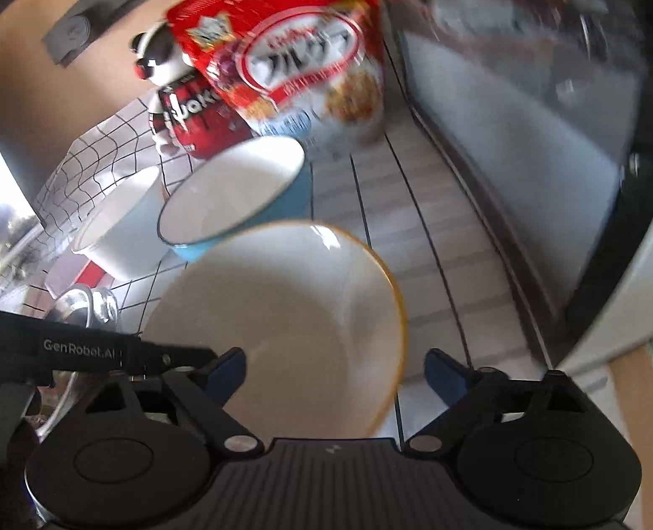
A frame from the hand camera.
I'd like to know which is nearer the camera: the surface at (552, 82) or the surface at (182, 236). the surface at (552, 82)
Depth reading at the surface at (564, 233)? 4.1 inches
If I drew a straight line from the surface at (260, 307) to the surface at (552, 82), how long would it be? 7.1 inches
What's the spatial distance between the surface at (286, 40) and the surface at (564, 233)? 12.3 inches
Give the depth of the surface at (563, 245) relative to the camera. 4.2 inches
Roughly how far is the surface at (584, 196) from the surface at (182, 236) in the actual scene? 10.7 inches
Could you check which is nearer to the camera, the surface at (286, 40) or the surface at (584, 196)? the surface at (584, 196)
